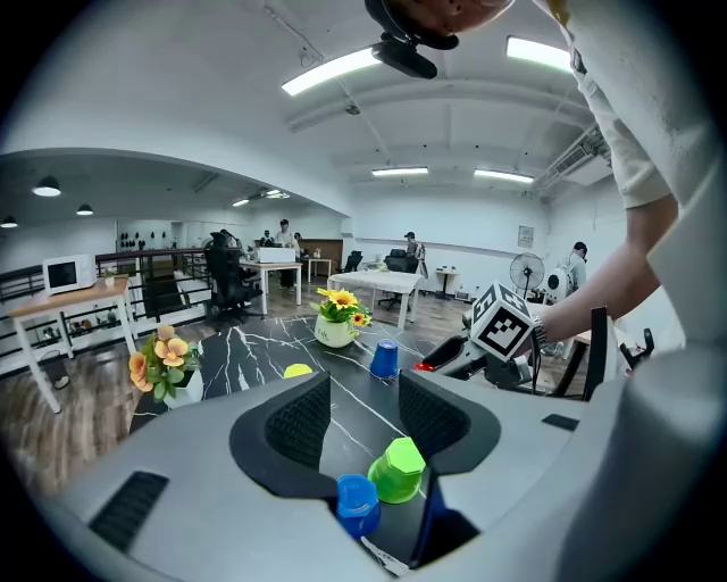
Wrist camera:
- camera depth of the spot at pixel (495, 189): 11.9 feet
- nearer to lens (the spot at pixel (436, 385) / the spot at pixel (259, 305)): the spot at pixel (436, 385)
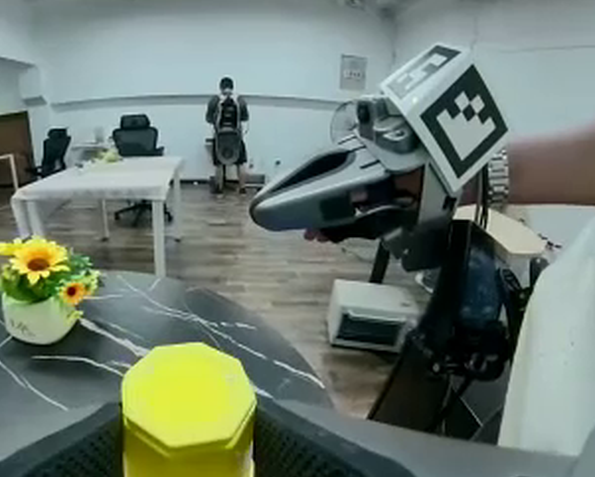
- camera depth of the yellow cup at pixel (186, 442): 0.2 feet
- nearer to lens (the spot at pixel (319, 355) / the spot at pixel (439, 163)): the spot at pixel (439, 163)
